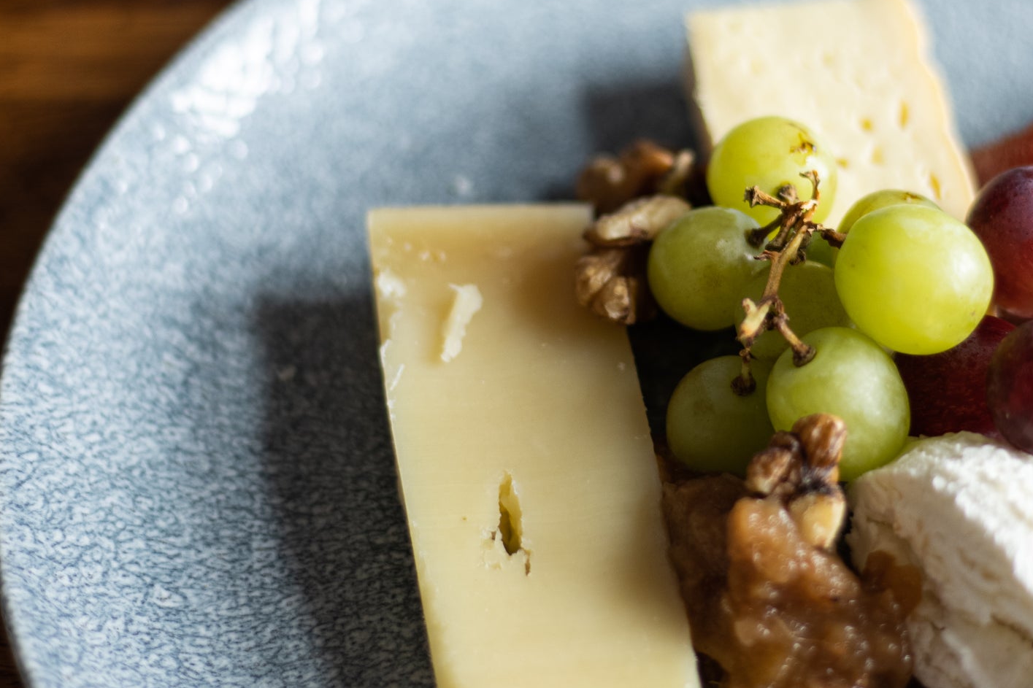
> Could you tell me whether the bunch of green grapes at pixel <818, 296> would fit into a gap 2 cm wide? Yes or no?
No
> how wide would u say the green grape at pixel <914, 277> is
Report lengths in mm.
18 mm
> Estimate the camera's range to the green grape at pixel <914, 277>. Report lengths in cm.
23.5 cm
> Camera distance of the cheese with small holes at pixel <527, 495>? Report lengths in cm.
24.8 cm
